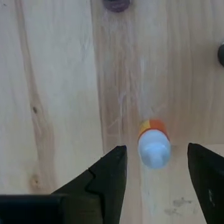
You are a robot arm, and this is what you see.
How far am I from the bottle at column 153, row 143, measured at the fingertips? 0.9 cm away.
